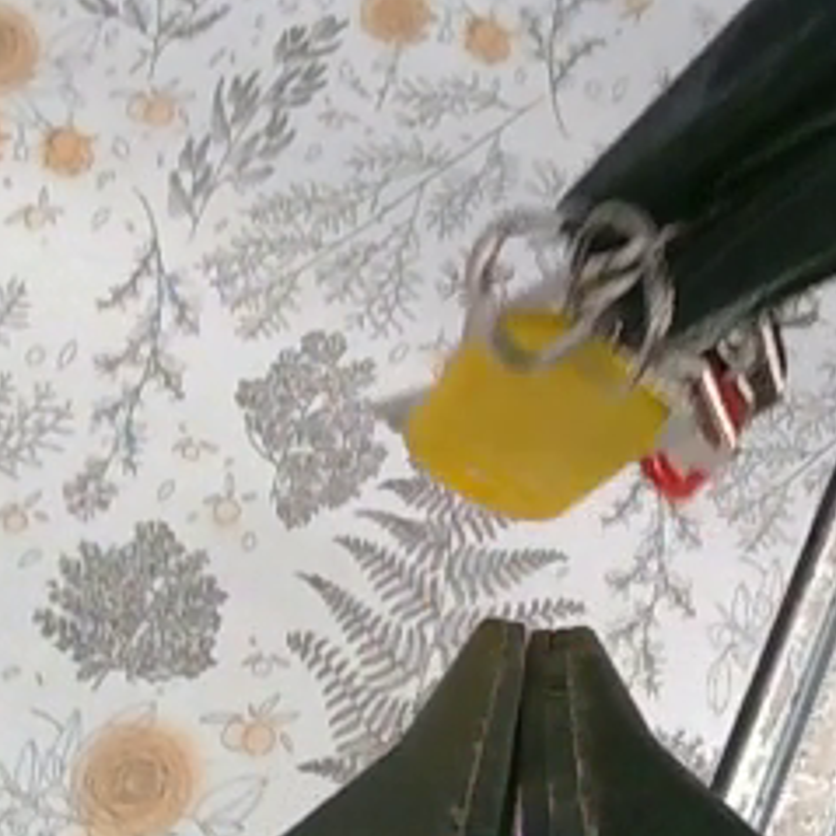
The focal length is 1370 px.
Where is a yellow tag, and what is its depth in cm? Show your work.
Location: (522, 445)
Edges: (452, 361), (609, 473)
Apparent size = sqrt((609 - 452)^2 + (473 - 361)^2) = 193 px
Actual size: about 2.2 cm
Depth = focal length * actual size / apparent size = 1370 * 2.2 / 193 = 15.6 cm
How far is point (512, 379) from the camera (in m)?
0.140
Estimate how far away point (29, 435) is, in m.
0.483
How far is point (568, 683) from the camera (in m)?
0.119
